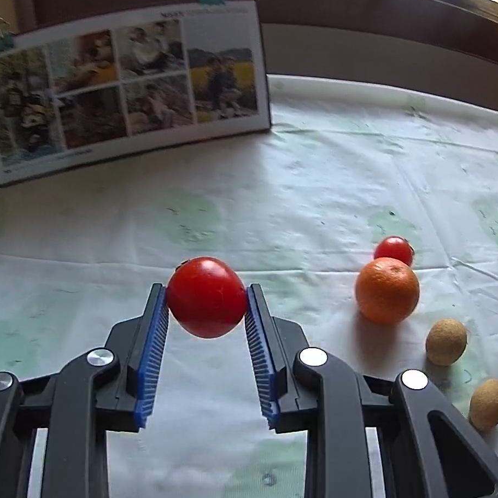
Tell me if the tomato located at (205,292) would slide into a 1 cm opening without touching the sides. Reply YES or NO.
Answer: NO
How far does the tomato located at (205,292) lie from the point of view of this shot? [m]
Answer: About 0.108 m.
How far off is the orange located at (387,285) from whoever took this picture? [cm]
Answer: It's roughly 15.8 cm from the lens.
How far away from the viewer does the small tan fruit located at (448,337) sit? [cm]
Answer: Around 13.6 cm.
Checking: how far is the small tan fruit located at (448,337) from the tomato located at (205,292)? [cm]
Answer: 14.0 cm or so.
